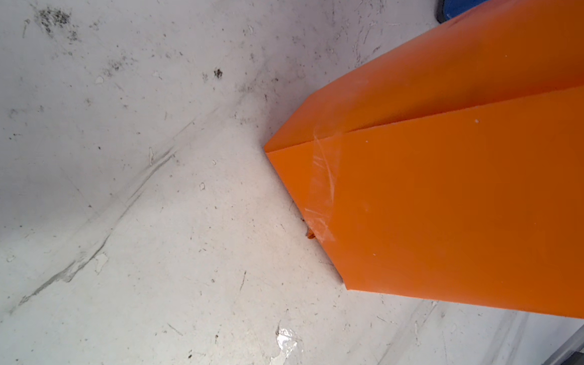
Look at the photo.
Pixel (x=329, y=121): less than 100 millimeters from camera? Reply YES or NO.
NO
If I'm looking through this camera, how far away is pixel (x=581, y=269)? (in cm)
about 15.3 centimeters
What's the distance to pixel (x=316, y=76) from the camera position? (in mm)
about 285 millimeters
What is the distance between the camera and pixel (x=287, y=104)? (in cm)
about 26.6 centimeters
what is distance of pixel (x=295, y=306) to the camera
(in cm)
about 25.3 centimeters
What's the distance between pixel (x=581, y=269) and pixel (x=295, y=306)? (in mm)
about 157 millimeters
